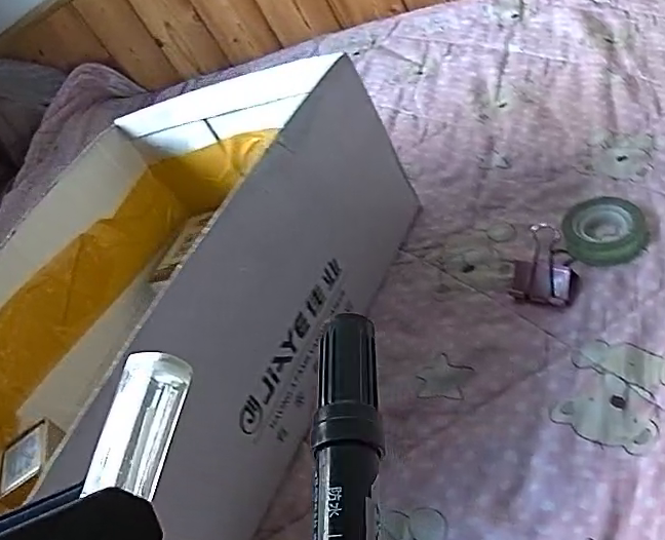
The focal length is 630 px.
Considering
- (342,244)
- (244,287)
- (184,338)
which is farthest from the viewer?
(342,244)

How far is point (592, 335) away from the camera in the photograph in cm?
28.9

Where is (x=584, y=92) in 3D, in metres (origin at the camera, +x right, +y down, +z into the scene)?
(0.186, -0.143, 0.444)

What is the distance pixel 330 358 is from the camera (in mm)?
143

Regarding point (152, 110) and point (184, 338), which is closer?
point (184, 338)

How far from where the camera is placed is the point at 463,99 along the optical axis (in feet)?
1.659

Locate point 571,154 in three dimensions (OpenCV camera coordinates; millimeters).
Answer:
(155, -83, 396)

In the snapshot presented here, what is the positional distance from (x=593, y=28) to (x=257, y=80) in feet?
1.047

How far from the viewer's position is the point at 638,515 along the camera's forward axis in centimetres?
21.3

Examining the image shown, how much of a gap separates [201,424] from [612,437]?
17.5cm

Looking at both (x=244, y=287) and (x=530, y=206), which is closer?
(x=244, y=287)

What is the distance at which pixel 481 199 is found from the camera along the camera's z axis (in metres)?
0.399

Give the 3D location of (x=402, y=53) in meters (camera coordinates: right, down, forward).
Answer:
(0.071, -0.229, 0.634)

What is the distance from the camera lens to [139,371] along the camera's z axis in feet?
0.459

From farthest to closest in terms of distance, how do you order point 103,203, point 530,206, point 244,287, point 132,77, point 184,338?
point 132,77, point 103,203, point 530,206, point 244,287, point 184,338

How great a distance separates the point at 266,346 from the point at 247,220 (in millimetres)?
59

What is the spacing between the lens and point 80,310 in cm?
45.2

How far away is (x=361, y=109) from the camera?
0.364 metres

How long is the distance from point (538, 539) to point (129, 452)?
0.174 meters

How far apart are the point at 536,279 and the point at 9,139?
38.89 inches

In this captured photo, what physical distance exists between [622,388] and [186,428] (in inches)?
7.50

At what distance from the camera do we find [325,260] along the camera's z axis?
1.082 feet

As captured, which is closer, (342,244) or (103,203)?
(342,244)
